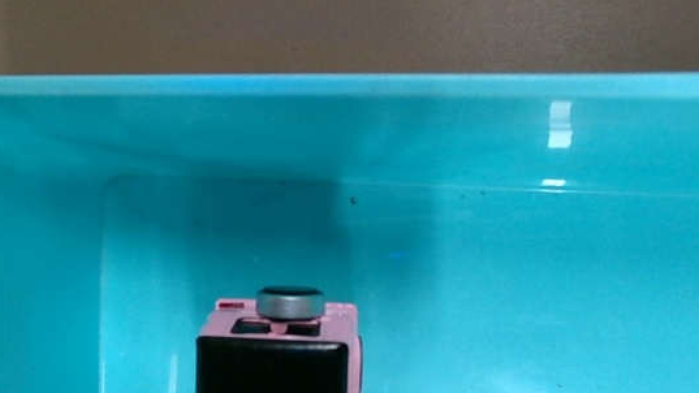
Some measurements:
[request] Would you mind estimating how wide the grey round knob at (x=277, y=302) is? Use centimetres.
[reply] 1.0 centimetres
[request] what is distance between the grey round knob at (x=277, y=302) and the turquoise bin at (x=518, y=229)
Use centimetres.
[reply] 10.1 centimetres
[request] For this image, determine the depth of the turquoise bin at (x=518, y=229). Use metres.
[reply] 0.190 metres
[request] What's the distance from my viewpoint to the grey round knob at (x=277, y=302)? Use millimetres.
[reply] 150 millimetres
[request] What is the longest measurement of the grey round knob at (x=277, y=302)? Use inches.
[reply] 0.8 inches
